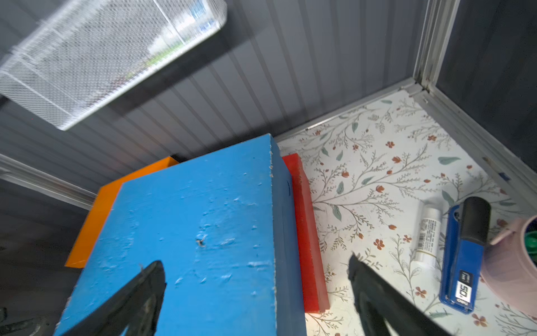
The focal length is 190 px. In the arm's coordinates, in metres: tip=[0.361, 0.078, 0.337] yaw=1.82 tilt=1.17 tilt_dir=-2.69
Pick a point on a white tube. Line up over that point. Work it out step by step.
White tube: pixel (431, 216)
Spot straight below the gripper: (340, 308)
Error right in the picture ≈ 0.178 m
Error up in the picture ≈ 0.116 m
Picture right, in the arm's axes = (cos(yaw), sin(yaw)) = (cos(1.82), sin(1.82)) = (-0.247, 0.969)
Picture up, in the arm's axes = (-sin(yaw), cos(yaw)) = (-0.969, -0.247)
Move = error right × picture right + error up × picture up = 0.178 × (-0.247, 0.969) + 0.116 × (-0.969, -0.247) = (-0.156, 0.144) m
New position = tip + move = (0.361, 0.078) + (-0.156, 0.144) = (0.205, 0.222) m
Length of the move = √((-0.156)² + 0.144²) = 0.212 m
Lined up before the move (within 0.02 m)? 0.212 ≥ 0.02, so no
